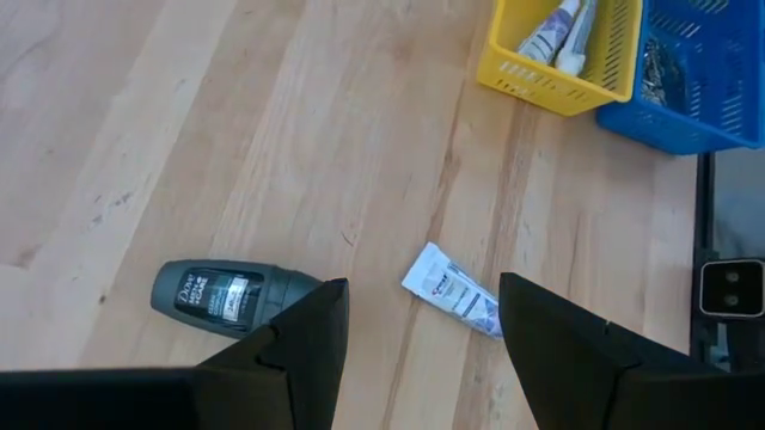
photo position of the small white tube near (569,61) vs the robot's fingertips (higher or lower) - higher
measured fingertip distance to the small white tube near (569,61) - 30 centimetres
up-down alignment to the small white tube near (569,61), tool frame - up: 7 centimetres
